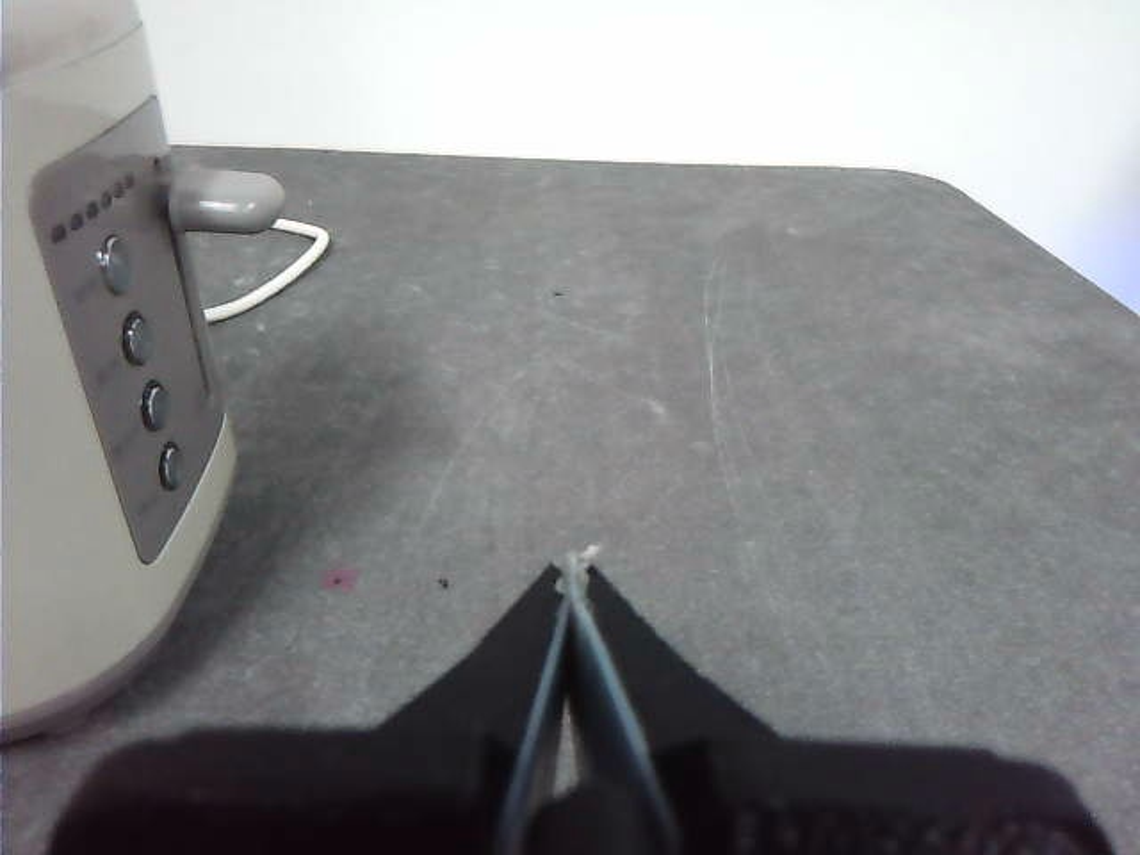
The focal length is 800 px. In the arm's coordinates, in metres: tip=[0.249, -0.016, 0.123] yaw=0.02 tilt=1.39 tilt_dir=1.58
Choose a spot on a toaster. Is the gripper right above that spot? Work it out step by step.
Toaster: at (81, 447)
Where the gripper would land: below the picture
Error right in the picture ≈ -0.118 m
Error up in the picture ≈ 0.059 m
Picture right, in the arm's axes = (cos(yaw), sin(yaw)) = (cos(0.02), sin(0.02)) = (1.000, 0.020)
Picture up, in the arm's axes = (-sin(yaw), cos(yaw)) = (-0.020, 1.000)
Move = error right × picture right + error up × picture up = -0.118 × (1.000, 0.020) + 0.059 × (-0.020, 1.000) = (-0.119, 0.057) m
New position = tip + move = (0.249, -0.016) + (-0.119, 0.057) = (0.130, 0.041) m
Length of the move = √((-0.119)² + 0.057²) = 0.132 m
Lined up (within 0.02 m)? 0.132 ≥ 0.02, so no
